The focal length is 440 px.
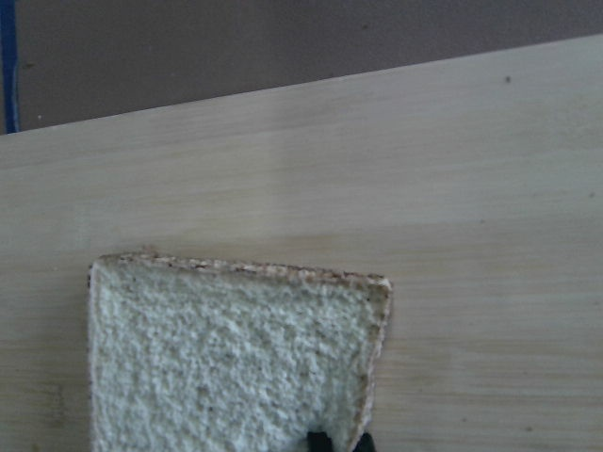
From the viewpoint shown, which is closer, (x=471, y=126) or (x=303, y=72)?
(x=471, y=126)

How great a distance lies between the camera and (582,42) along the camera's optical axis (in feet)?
0.46

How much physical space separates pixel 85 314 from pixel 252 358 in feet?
0.27

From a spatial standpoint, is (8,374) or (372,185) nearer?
(372,185)

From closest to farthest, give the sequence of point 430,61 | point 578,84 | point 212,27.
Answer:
1. point 578,84
2. point 430,61
3. point 212,27

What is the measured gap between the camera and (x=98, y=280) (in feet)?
0.53

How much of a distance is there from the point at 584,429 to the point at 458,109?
111mm

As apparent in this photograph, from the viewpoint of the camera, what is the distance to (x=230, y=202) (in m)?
0.17

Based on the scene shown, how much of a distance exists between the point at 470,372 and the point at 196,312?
0.10 m

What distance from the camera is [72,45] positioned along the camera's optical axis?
202 millimetres

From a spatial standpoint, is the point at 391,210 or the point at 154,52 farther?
the point at 154,52

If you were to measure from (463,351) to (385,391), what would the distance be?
0.03 m

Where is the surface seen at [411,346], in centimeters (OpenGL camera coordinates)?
(3.8, -4.2, -15.1)

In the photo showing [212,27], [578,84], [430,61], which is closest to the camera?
[578,84]

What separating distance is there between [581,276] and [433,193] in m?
0.05

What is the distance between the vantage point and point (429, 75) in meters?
0.15

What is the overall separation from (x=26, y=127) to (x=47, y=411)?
0.13 m

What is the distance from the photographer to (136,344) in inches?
6.17

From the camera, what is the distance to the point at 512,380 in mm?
143

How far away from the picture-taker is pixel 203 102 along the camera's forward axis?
17.2cm

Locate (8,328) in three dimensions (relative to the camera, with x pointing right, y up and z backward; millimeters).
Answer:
(-131, -46, -194)

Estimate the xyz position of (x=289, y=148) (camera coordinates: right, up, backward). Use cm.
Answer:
(-0.5, 2.9, -16.3)

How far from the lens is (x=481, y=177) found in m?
0.14
